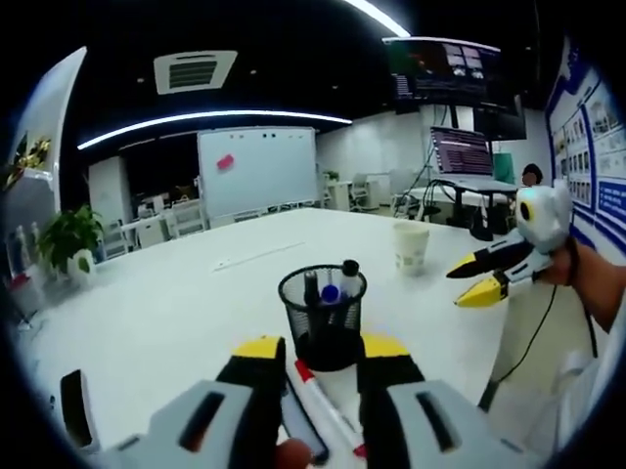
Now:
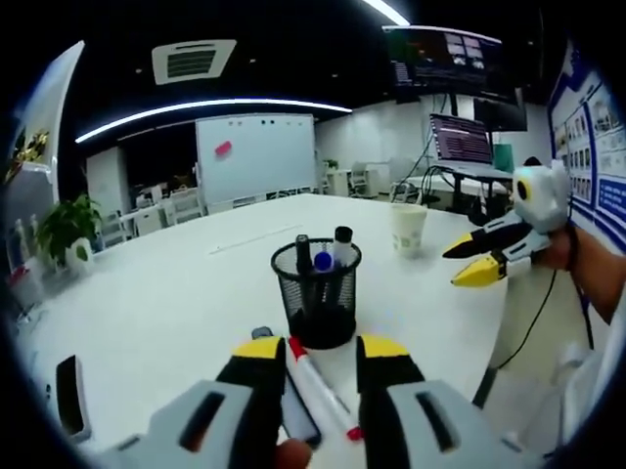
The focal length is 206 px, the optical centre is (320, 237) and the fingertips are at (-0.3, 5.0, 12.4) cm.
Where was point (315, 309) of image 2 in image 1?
[320, 330]
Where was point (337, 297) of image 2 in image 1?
[343, 322]
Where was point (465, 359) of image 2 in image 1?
[466, 374]
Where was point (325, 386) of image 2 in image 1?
[331, 406]
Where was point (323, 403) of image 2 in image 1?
[330, 422]
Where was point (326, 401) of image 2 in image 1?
[332, 420]
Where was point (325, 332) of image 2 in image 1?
[330, 355]
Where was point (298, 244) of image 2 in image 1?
[306, 278]
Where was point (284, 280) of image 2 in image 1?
[291, 310]
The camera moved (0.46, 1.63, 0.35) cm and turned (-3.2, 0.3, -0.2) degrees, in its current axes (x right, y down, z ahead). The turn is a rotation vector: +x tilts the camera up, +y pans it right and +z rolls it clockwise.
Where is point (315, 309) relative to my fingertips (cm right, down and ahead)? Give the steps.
Same point in image 1: (320, 330)
Lens distortion: too large to triangulate
Estimated depth ≈ 17.8 cm
Right of the camera ≈ -0.5 cm
Down from the camera ≈ 6.5 cm
Offset = (right, down, depth) - fingertips = (-0.5, 6.5, 17.8) - (-0.3, 5.0, 12.4) = (-0.2, 1.5, 5.4) cm
Between the fingers? no
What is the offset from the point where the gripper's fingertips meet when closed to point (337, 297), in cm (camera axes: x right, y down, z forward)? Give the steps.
Same point in image 1: (343, 322)
Lens distortion: too large to triangulate
Estimated depth ≈ 17.8 cm
Right of the camera = (x - centre x) · depth / focal length = (337 - 320) · 17.8 / 206 = 1.5 cm
Down from the camera = (y - centre y) · depth / focal length = (297 - 237) · 17.8 / 206 = 5.2 cm
Offset = (right, down, depth) - fingertips = (1.5, 5.2, 17.8) - (-0.3, 5.0, 12.4) = (1.8, 0.2, 5.4) cm
Between the fingers? no
